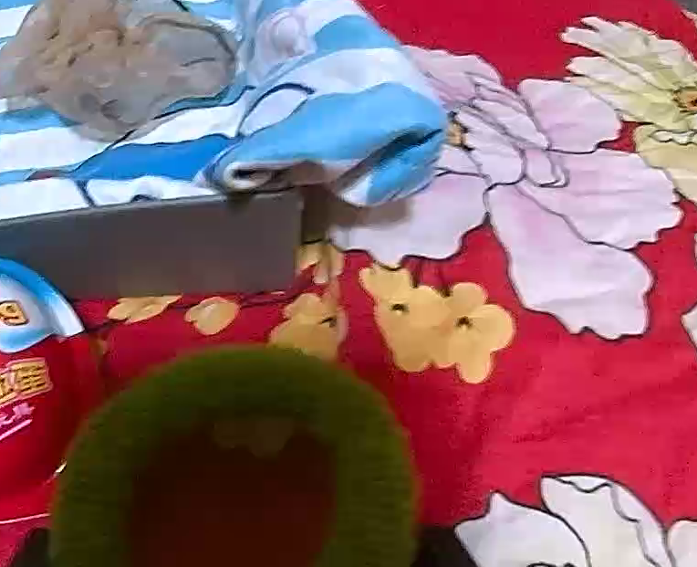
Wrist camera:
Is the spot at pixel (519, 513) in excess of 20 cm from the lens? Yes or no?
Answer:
No
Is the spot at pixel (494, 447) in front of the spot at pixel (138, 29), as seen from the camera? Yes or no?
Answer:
Yes
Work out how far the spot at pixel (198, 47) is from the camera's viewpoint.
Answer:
20.0 cm
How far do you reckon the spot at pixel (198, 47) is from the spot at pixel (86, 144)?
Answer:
5.7 cm
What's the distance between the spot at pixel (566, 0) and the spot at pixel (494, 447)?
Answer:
29.6 cm
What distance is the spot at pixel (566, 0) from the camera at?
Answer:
29.8 cm
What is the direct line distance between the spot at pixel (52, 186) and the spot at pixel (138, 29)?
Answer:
8.4 cm
